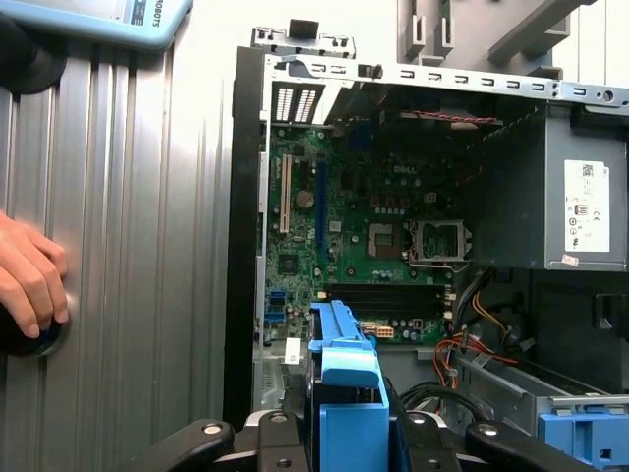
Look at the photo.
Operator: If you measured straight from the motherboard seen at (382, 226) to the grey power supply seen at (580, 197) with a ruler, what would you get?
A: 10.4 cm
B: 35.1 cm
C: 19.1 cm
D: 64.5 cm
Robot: C
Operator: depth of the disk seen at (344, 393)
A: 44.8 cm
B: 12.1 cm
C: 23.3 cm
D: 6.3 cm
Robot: B
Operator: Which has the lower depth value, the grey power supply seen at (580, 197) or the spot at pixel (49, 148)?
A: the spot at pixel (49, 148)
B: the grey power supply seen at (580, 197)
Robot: B
